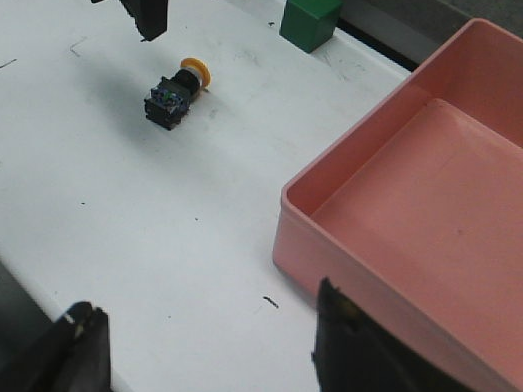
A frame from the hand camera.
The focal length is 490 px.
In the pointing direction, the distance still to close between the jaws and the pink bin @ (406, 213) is thirty-four centimetres.
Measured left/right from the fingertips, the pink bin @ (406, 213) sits nineteen centimetres to the right.
